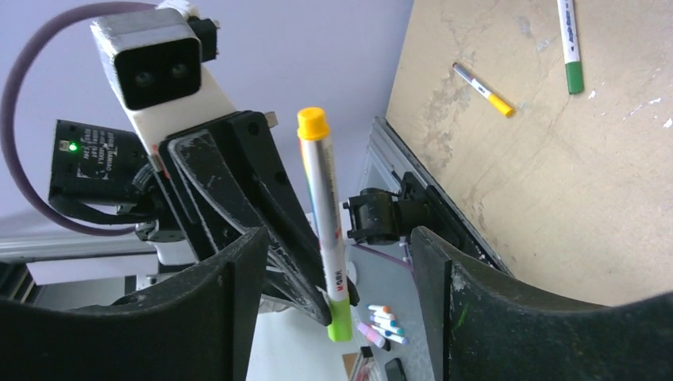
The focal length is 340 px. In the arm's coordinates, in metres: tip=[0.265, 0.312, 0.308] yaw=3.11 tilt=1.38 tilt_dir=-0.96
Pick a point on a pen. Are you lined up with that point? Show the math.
Pen: at (314, 128)
Spot straight below the gripper: (339, 231)
Error right in the image: about 0.034 m (as if seen from straight overhead; perspective puts the point's pixel left of the landing spot)
Error up in the image: about 0.037 m
Image right, in the arm's axes = (cos(yaw), sin(yaw)) = (cos(3.11), sin(3.11)) = (-1.000, 0.032)
Image up, in the arm's axes = (-sin(yaw), cos(yaw)) = (-0.032, -1.000)
Move = error right * image right + error up * image up = 0.034 * (-1.000, 0.032) + 0.037 * (-0.032, -1.000) = (-0.035, -0.036) m
New position = tip + move = (0.265, 0.312) + (-0.035, -0.036) = (0.230, 0.276) m
Length of the move = sqrt((-0.035)^2 + (-0.036)^2) = 0.050 m
Lined up (within 0.02 m)? 0.050 >= 0.02, so no
